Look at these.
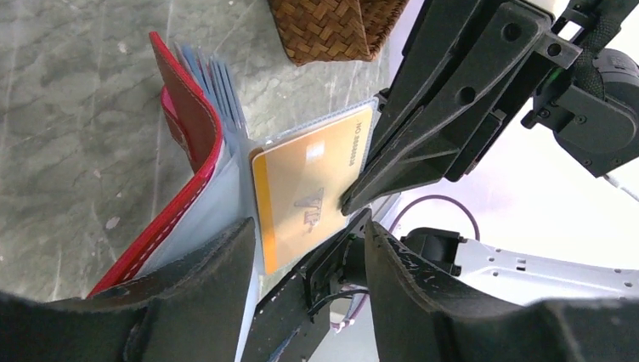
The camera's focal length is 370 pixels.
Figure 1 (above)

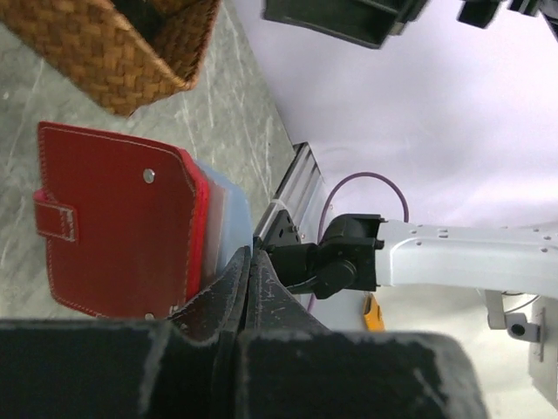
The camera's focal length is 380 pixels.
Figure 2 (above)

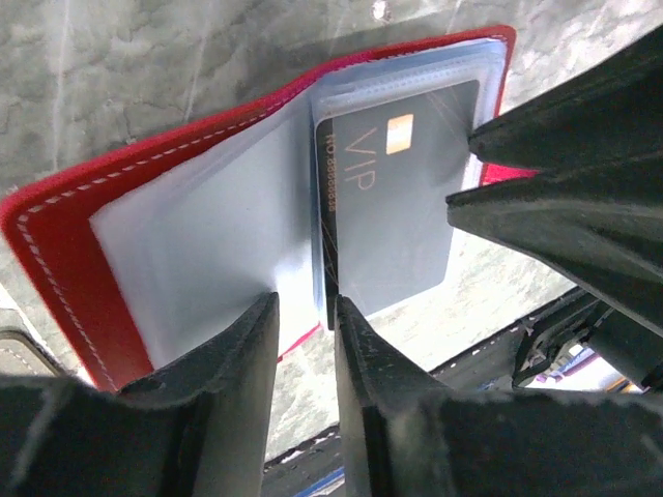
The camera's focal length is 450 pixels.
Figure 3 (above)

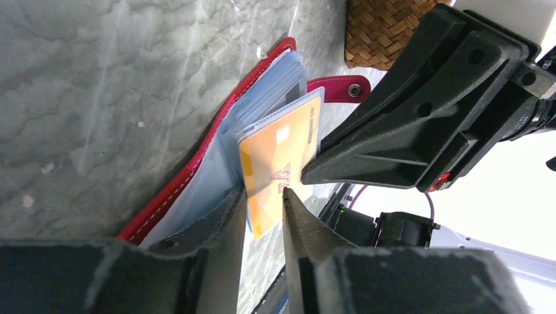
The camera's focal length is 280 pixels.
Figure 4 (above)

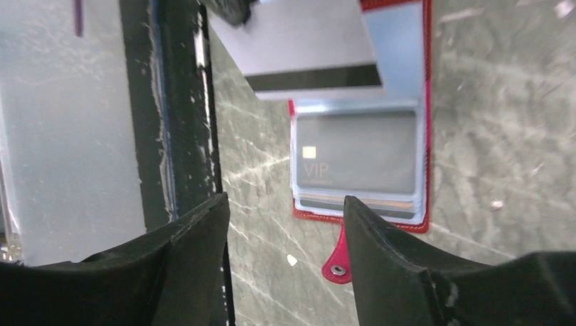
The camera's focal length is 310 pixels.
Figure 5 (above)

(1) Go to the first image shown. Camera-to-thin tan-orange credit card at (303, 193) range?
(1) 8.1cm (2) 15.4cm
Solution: 2
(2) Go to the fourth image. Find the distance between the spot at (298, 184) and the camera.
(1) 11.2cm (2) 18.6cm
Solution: 2
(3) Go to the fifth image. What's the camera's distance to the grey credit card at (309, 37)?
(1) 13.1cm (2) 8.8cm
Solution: 1
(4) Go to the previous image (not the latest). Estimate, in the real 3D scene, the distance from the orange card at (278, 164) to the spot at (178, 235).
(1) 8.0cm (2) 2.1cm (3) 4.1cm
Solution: 1
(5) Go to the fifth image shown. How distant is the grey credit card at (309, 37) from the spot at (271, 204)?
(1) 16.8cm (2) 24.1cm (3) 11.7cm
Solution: 1
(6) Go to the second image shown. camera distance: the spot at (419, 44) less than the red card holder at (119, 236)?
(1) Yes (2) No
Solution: 2
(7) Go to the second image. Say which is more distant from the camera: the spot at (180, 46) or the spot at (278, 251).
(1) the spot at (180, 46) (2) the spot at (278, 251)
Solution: 2
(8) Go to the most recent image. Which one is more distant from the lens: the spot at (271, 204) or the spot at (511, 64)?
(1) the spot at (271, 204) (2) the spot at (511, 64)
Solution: 1
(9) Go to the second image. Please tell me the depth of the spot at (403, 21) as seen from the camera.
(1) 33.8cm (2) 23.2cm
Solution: 2
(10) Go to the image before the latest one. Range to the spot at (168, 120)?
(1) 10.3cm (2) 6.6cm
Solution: 1
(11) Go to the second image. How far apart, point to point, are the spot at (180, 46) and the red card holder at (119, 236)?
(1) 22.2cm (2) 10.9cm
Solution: 1
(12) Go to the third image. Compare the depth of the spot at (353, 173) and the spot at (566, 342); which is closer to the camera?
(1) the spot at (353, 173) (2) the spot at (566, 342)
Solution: 1
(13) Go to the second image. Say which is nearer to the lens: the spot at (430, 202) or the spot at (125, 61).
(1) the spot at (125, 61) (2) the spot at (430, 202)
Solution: 1
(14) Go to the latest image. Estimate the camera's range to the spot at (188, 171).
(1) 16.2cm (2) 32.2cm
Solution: 2
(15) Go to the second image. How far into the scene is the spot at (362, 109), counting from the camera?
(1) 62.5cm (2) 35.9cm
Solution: 1
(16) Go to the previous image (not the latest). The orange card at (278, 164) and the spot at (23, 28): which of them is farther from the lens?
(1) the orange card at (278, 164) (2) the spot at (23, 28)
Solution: 1
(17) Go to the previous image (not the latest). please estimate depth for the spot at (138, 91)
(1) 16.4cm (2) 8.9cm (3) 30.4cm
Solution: 2
